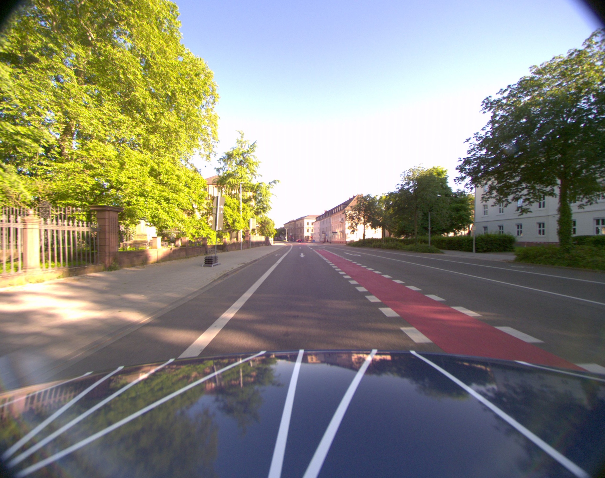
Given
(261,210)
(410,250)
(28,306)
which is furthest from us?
(261,210)

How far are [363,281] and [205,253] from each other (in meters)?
14.3

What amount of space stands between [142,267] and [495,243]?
30568mm

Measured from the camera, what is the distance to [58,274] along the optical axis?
7.23 m

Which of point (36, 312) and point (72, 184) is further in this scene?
point (72, 184)

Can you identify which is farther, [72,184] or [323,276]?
[72,184]

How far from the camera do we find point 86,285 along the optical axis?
23.0 feet

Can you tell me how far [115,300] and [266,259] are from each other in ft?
38.7

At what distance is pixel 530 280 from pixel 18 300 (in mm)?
15774

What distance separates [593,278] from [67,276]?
19.8m

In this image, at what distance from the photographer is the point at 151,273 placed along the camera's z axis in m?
9.49

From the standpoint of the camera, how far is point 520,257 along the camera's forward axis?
520 inches

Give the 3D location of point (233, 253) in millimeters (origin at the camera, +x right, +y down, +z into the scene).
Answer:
(-6877, 1475, 21452)

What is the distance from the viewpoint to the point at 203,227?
25.2 metres

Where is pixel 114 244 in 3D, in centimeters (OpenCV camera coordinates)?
(-808, 26, 929)

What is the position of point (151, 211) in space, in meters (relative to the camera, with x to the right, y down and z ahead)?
(-7.26, -1.31, 10.39)

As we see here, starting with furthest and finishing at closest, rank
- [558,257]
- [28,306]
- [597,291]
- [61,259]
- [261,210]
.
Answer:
[261,210], [558,257], [61,259], [597,291], [28,306]

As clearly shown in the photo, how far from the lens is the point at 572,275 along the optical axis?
9213mm

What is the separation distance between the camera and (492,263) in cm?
1374

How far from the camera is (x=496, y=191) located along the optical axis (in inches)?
562

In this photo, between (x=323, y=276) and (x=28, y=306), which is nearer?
(x=28, y=306)

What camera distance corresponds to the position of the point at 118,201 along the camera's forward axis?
462 inches

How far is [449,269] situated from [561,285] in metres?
3.75
